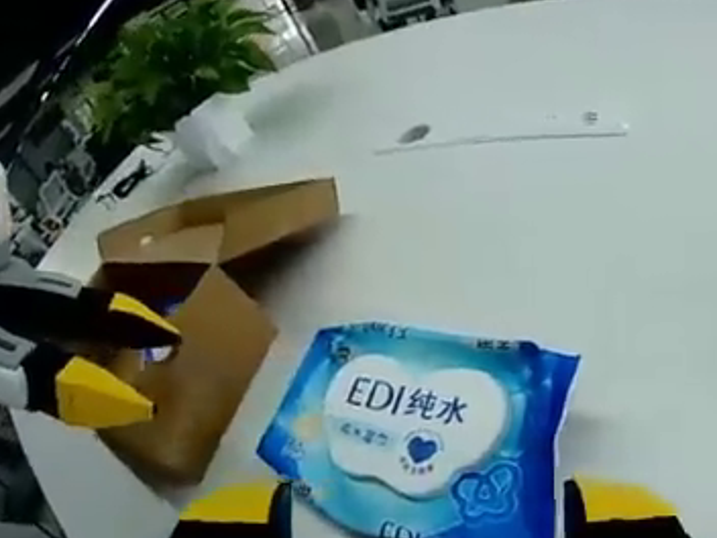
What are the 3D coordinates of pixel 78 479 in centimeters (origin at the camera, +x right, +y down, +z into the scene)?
(-34.6, 23.6, 38.5)

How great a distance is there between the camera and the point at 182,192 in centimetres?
82.4

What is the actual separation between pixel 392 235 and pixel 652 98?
323 mm

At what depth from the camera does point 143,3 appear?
5.07 metres

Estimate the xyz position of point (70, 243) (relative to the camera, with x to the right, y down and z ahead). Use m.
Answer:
(-0.989, -0.101, 1.221)

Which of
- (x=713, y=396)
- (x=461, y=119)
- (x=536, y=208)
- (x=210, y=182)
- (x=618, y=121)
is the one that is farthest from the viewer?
(x=210, y=182)

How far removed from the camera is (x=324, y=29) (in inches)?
196.38

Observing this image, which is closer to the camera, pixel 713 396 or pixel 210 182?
pixel 713 396

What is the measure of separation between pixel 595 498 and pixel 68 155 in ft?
22.98

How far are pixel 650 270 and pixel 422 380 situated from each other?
171 millimetres

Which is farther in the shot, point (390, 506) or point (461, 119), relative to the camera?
point (461, 119)

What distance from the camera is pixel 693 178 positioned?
0.27 meters

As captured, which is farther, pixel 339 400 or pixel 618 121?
pixel 618 121

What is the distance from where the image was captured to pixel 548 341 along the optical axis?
0.807 feet

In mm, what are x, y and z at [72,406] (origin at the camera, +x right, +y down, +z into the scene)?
(-135, 59, 159)

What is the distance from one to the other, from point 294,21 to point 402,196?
18.962 ft

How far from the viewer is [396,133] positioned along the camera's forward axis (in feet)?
1.76

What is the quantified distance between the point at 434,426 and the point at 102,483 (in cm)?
38.4

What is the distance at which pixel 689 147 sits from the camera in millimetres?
289

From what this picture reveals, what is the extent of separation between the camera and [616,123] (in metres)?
0.36

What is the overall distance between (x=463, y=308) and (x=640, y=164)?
0.21 meters

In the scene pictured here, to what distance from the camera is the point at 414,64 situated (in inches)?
28.20

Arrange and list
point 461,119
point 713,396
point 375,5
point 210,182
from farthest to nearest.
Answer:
point 375,5 → point 210,182 → point 461,119 → point 713,396
